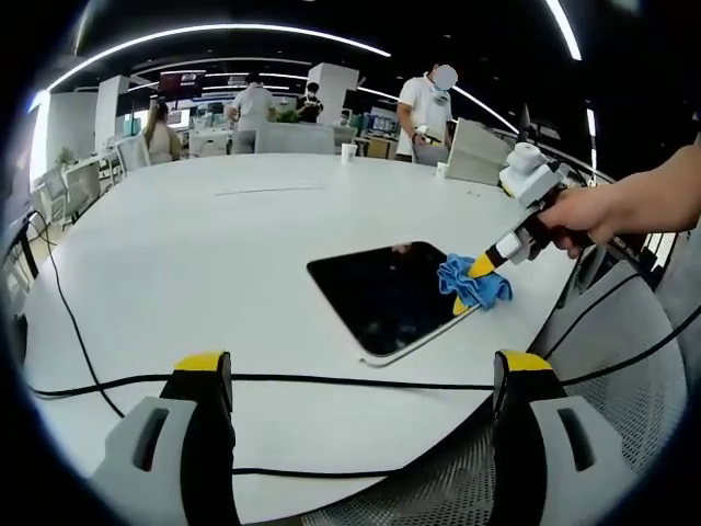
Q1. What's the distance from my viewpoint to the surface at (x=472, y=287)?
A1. Approx. 29.3 cm

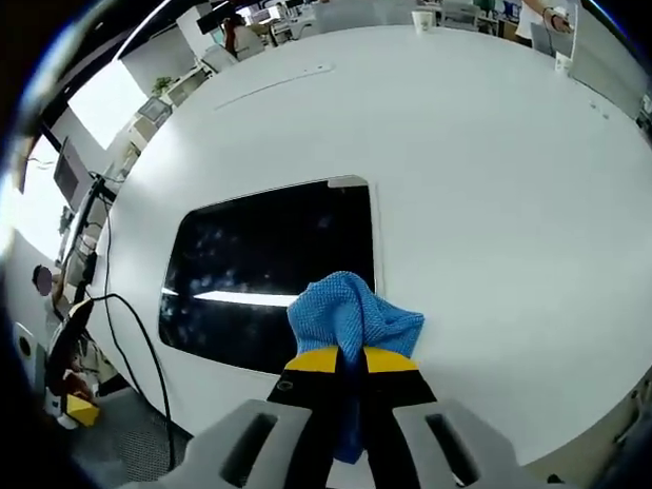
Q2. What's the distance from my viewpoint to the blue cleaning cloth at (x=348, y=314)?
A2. Approx. 10.8 cm

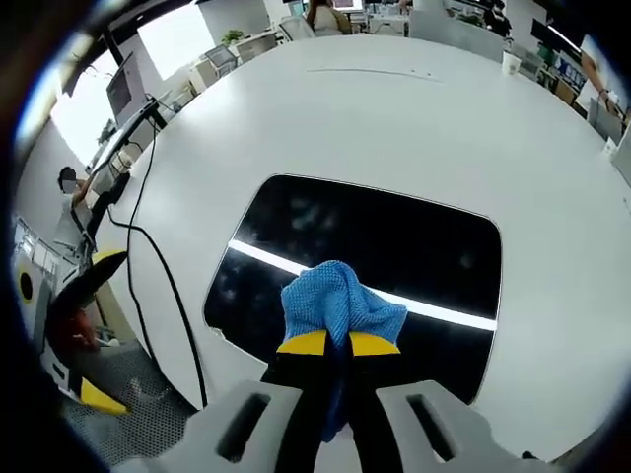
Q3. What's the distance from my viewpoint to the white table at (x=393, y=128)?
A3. Approx. 21.9 cm

